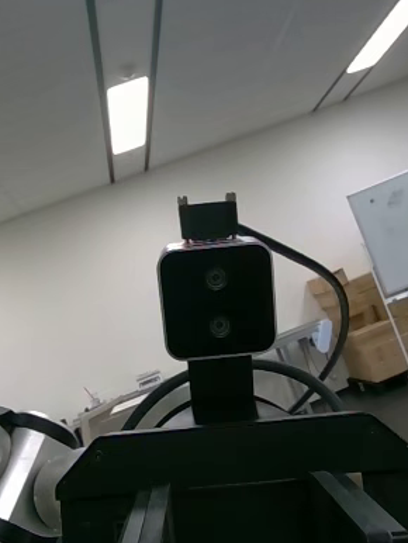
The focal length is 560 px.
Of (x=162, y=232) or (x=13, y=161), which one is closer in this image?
(x=13, y=161)

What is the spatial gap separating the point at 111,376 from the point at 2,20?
117.40 inches

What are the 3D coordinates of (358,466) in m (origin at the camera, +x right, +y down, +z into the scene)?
(0.049, 0.062, 0.172)

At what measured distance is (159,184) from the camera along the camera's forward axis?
201.61 inches

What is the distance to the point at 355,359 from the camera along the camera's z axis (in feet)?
16.074

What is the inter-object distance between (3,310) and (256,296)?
4.886 meters

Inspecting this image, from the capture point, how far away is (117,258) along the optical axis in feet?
16.213

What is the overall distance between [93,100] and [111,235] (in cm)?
163.9

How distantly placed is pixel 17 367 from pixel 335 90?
371.2 cm

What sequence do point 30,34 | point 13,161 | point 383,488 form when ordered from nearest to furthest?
point 383,488 → point 30,34 → point 13,161

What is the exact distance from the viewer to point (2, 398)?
4.569m

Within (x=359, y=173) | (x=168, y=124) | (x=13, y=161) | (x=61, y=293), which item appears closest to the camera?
(x=13, y=161)

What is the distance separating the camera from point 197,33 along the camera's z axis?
3.314 metres

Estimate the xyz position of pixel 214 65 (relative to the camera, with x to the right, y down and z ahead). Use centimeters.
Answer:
(6.6, -135.1, 377.8)

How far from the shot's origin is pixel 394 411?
4271 millimetres

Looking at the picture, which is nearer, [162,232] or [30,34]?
[30,34]

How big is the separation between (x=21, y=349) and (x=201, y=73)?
2.666m

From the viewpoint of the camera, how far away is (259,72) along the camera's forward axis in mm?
4162

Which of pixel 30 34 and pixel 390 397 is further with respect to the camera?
pixel 390 397

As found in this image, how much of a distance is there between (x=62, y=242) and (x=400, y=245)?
287.4cm

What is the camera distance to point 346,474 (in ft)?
0.564

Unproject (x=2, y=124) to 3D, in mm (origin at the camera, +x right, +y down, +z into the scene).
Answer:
(-1210, -876, 3349)

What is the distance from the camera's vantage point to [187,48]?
344.1 centimetres
